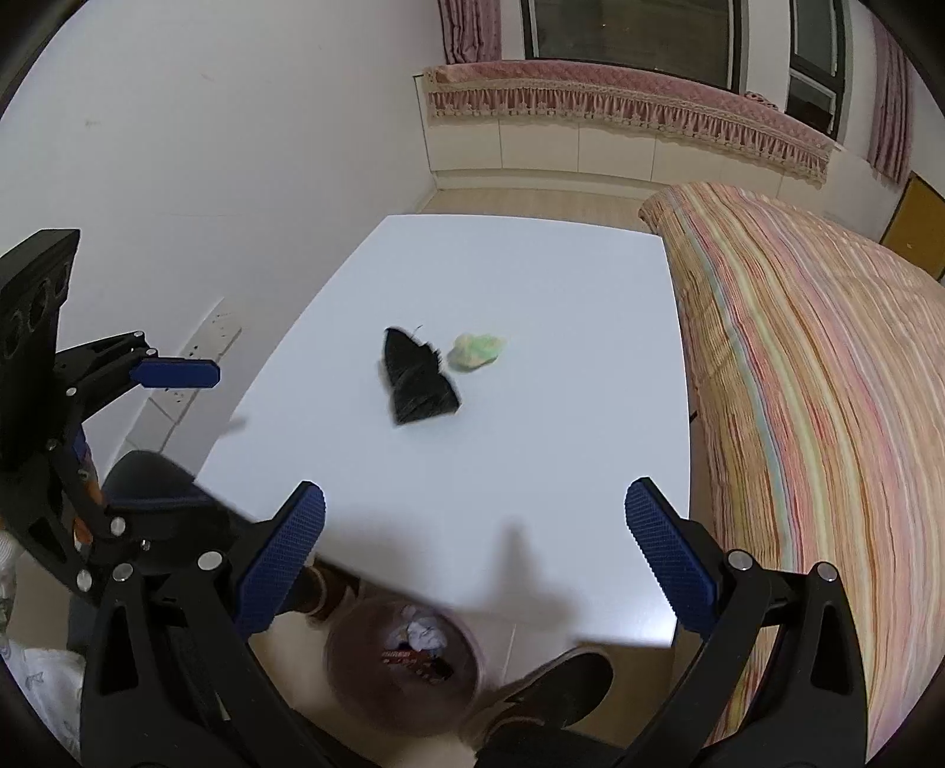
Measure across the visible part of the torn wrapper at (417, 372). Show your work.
Physical size ≈ 5.9 cm
Edges: (407, 332), (428, 418)
Apparent size = √((428 − 407)² + (418 − 332)²) = 89 px
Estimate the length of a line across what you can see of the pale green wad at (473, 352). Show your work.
Physical size ≈ 3.6 cm
Edges: (449, 352), (501, 352)
Apparent size = 501 − 449 = 52 px
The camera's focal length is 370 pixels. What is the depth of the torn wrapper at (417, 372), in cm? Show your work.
Depth = focal length × physical size / apparent size = 370 × 5.9 / 89 = 24.5 cm
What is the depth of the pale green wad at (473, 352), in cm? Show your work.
Depth = focal length × physical size / apparent size = 370 × 3.6 / 52 = 25.6 cm
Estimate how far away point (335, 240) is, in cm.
94.4
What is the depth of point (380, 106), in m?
0.98
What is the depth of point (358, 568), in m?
0.18
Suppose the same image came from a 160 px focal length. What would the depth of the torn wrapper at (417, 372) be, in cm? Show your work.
Depth = focal length × physical size / apparent size = 160 × 5.9 / 89 = 10.6 cm
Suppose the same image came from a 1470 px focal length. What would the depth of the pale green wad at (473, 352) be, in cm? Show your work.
Depth = focal length × physical size / apparent size = 1470 × 3.6 / 52 = 101.8 cm
